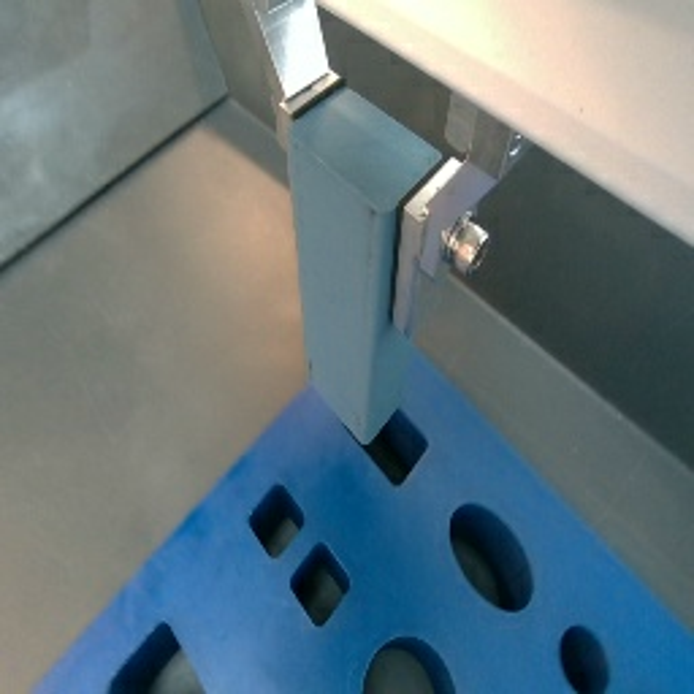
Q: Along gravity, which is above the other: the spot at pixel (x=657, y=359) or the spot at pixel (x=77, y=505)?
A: spot at pixel (x=657, y=359)
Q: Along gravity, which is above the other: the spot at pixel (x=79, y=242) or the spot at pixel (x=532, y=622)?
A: spot at pixel (x=532, y=622)
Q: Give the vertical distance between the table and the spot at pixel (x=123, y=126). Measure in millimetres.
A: 21
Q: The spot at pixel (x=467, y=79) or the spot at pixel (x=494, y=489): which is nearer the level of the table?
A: spot at pixel (x=494, y=489)
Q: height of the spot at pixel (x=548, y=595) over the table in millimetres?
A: 49
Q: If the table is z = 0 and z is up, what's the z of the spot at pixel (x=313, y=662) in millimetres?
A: 49
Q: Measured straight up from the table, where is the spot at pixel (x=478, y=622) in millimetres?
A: 49
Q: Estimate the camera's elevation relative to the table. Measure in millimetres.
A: 267
